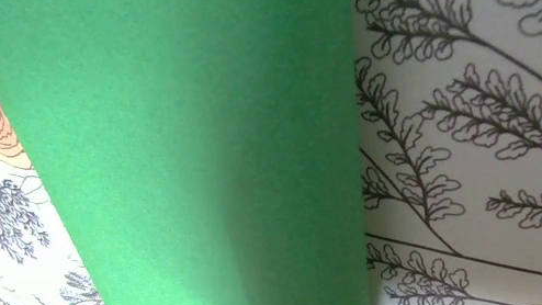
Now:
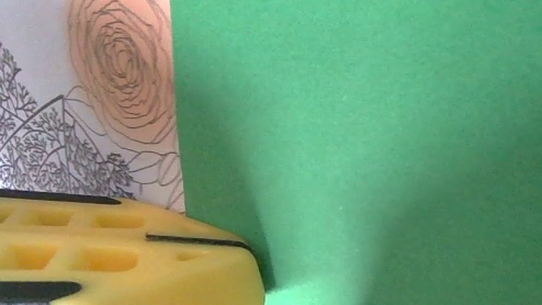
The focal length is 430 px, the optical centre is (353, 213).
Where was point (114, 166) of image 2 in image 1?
[10, 190]
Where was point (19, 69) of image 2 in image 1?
out of view
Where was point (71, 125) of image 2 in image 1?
out of view
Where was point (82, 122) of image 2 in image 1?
out of view
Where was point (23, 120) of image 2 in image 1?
out of view
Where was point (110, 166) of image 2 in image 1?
[7, 191]
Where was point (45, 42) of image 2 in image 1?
out of view
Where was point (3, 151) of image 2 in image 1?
out of view
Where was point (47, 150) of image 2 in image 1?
out of view
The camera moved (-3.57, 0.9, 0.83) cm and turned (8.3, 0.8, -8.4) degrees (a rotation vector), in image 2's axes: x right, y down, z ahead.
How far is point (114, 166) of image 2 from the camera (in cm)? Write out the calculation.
In image 1: (10, 190)
Lens distortion: small
Without the rotation = (10, 190) rotated by (-8.3, -0.8, 8.4) degrees = (5, 202)
Parallax in x = 5 - 114 = -109 px
Pixels from centre = 5 - 353 = -348 px
Depth = (focal length · move right - pixels from centre · move ahead) / parallax = (430 · (-3.57) - (-348) · 0.83) / (-109) = (-1535.1 - (-288.84)) / (-109) = -1246.26 / (-109) = 11.4 cm
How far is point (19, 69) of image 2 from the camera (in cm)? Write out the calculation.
In image 1: out of view, so can't triangulate
Depth by eye ≈ 11.6 cm
